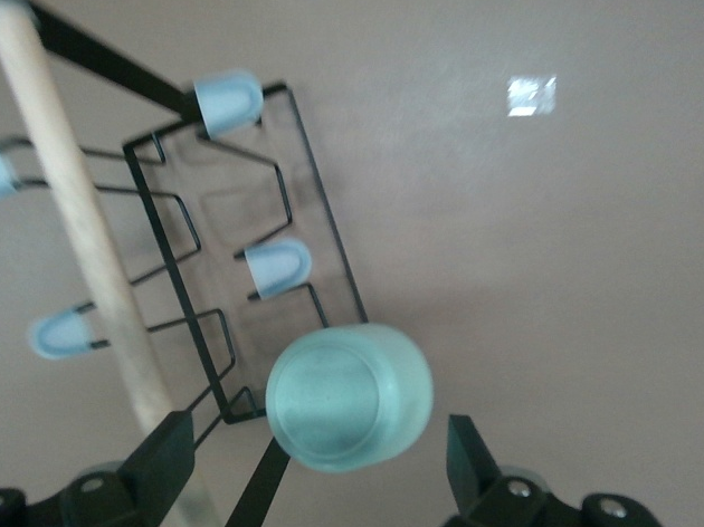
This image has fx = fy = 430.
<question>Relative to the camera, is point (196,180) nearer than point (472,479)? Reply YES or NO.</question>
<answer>NO</answer>
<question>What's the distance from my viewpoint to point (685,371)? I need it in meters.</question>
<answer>0.304 metres</answer>
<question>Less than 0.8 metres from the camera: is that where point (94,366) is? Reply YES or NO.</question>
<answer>YES</answer>
